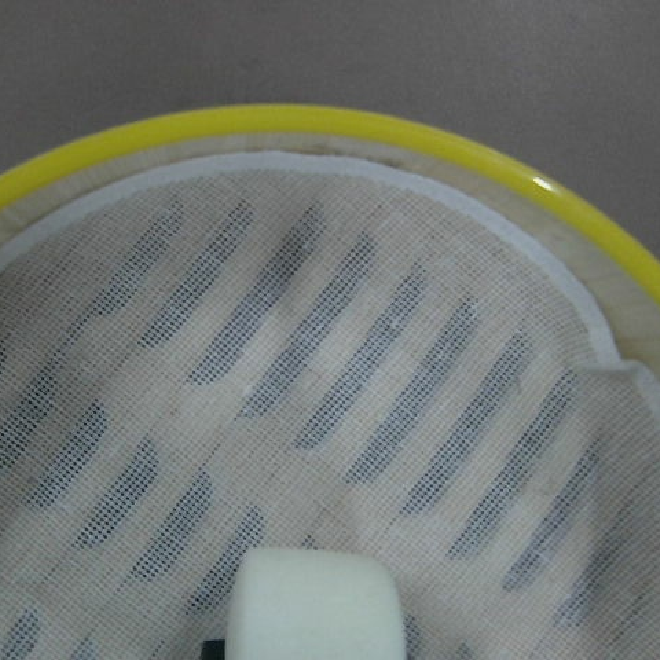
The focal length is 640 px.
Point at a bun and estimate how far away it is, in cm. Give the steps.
Pixel: (316, 605)
Edge pixels: (231, 603), (399, 603)
Size in pixels = 399 − 231 = 168 px
Actual size ≈ 3.1 cm
Depth = focal length × actual size ÷ size in pixels = 640 × 3.1 ÷ 168 = 11.8 cm
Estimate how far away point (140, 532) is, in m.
0.157
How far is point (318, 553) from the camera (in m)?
0.124
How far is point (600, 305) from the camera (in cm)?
14.8
